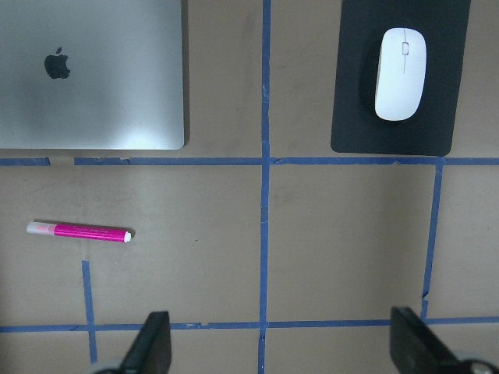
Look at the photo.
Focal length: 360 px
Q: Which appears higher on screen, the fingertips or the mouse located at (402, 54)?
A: The mouse located at (402, 54) is higher in the photo.
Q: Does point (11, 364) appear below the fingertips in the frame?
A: Yes.
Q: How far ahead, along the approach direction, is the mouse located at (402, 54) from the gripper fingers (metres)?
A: Around 0.309 metres forward.
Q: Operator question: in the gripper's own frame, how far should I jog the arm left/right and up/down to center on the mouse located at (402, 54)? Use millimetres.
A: Move 174 millimetres right and 189 millimetres up.
